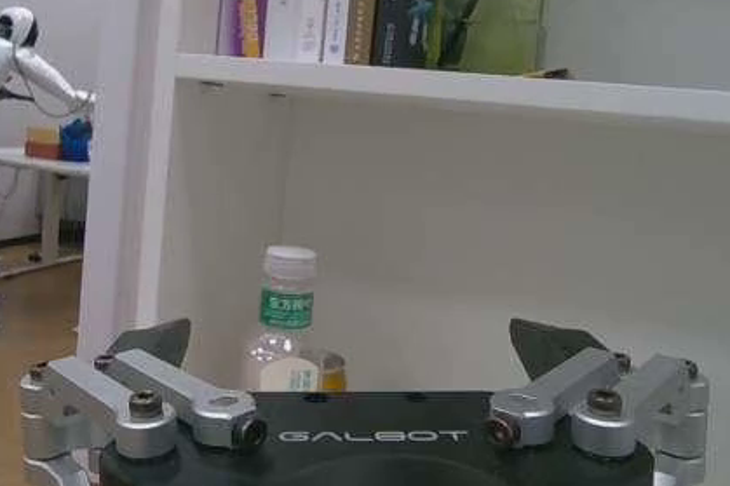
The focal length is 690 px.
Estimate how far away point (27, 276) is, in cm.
383.9
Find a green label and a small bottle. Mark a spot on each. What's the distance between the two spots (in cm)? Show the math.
Green label: pixel (288, 312), depth ≈ 50.5 cm
Small bottle: pixel (276, 366), depth ≈ 49.9 cm
Difference across the image ≈ 3.9 cm
Depth difference = 50.5 - 49.9 = 0.6 cm
Straight-line distance = √(difference across the image² + depth difference²) = √(3.9² + 0.6²) = 3.9 cm
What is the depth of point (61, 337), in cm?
295.1
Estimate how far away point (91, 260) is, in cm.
82.2
